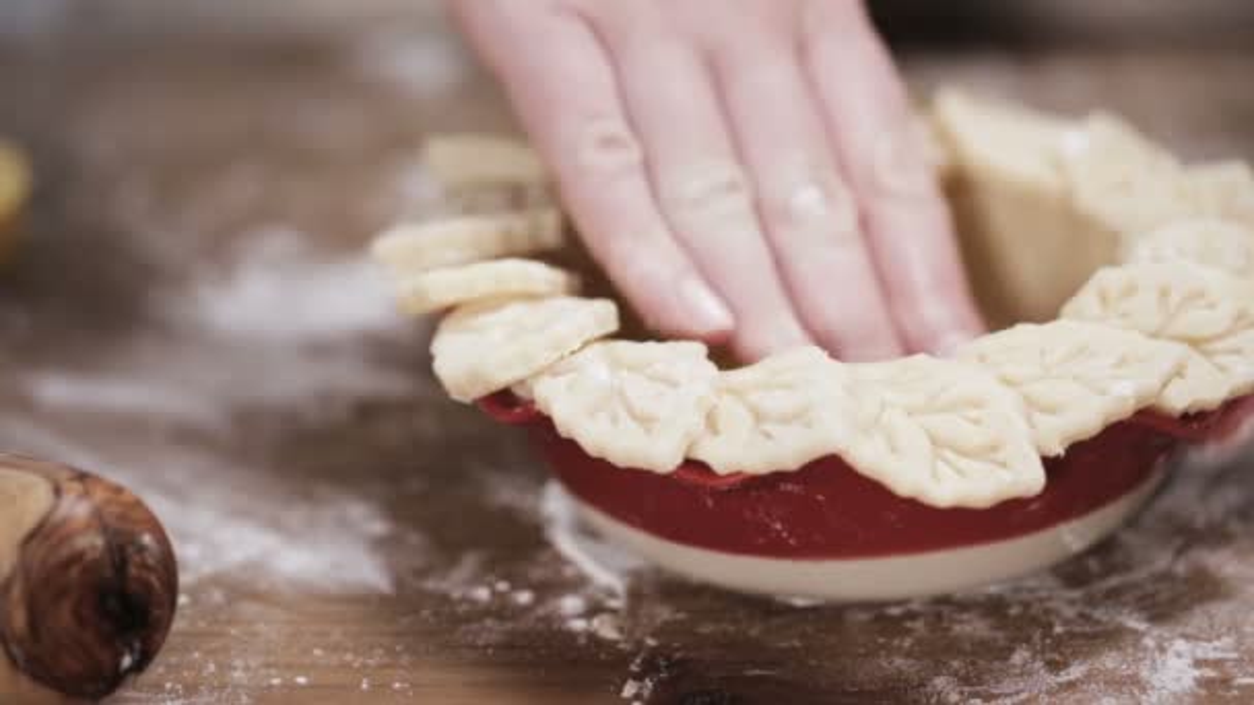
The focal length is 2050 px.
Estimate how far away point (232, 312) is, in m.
0.711
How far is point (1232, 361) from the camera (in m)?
0.490
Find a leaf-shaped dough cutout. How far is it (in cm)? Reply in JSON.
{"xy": [1077, 376], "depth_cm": 47.9}
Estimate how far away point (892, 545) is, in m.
0.497
